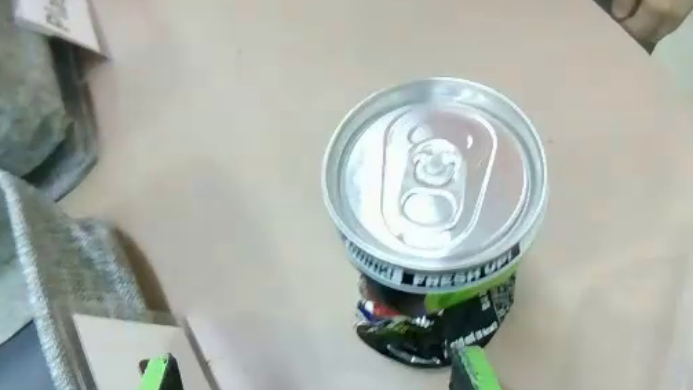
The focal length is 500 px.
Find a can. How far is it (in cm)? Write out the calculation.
Location: (434, 166)
Opposite edges: (344, 244), (547, 194)
Apparent size = sqrt((547 - 344)^2 + (244 - 194)^2) = 209 px
True size: about 4.9 cm
Depth = focal length * true size / apparent size = 500 * 4.9 / 209 = 11.7 cm
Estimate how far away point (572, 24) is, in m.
0.254
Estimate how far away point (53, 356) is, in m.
0.166
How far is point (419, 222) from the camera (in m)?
0.112
